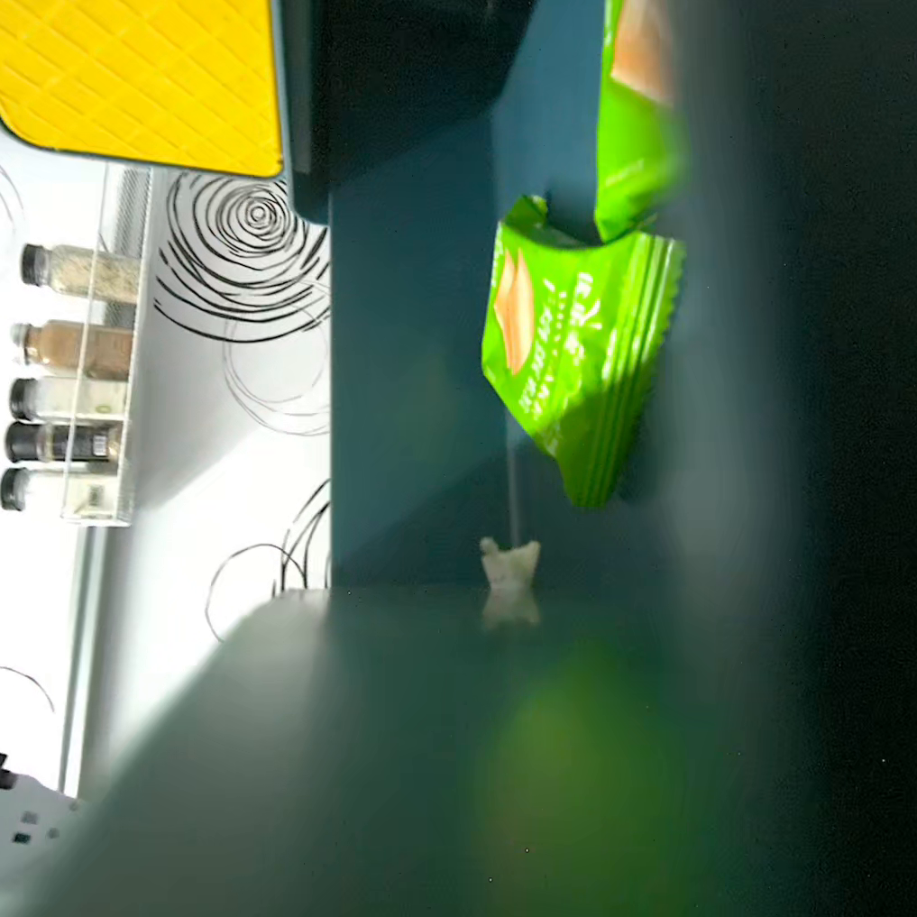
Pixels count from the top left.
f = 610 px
Question: how much do we translate the arm in the plane normal to the approach direction to target the green packet seen at column 642, row 154
A rough figure will do. Answer in a sentence.
Answer: It needs 2 centimetres to the right and 8 centimetres up.

Question: How far past the fingertips, in the pointing direction, is the green packet seen at column 642, row 154? A rough figure will do. Tell me briefly.
Answer: Around 5 centimetres forward.

